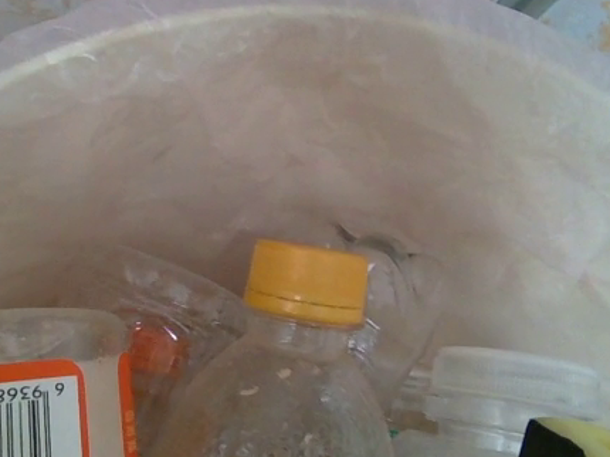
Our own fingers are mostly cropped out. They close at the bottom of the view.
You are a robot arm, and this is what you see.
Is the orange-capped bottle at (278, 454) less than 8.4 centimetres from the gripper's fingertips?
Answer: Yes
